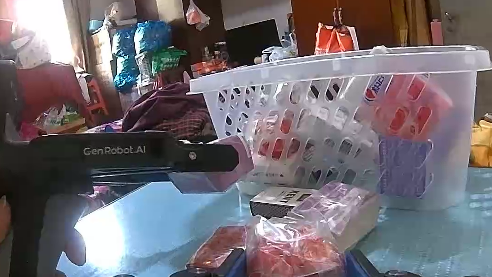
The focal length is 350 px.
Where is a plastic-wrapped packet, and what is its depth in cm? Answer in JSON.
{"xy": [294, 261], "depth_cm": 11.9}
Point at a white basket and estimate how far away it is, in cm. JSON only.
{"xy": [294, 111], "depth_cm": 29.2}
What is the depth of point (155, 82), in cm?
293.0
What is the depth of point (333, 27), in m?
2.357
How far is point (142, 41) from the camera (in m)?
2.868
